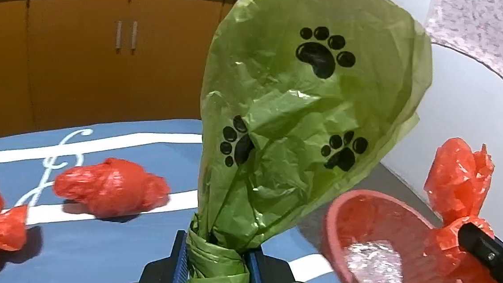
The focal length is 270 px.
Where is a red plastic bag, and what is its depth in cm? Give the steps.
Location: (113, 188)
Edges: (107, 158), (115, 217)
Apparent size = √((115 - 107)² + (217 - 158)²) = 60 px
Physical size ≈ 6.3 cm
Depth = focal length · physical size / apparent size = 270 · 6.3 / 60 = 28.4 cm
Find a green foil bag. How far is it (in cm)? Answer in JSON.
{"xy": [319, 72], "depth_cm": 7.1}
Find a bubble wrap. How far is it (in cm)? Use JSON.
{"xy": [375, 262], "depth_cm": 40.3}
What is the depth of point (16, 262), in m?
0.208
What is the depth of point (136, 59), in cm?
96.1
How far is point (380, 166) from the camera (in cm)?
156.4
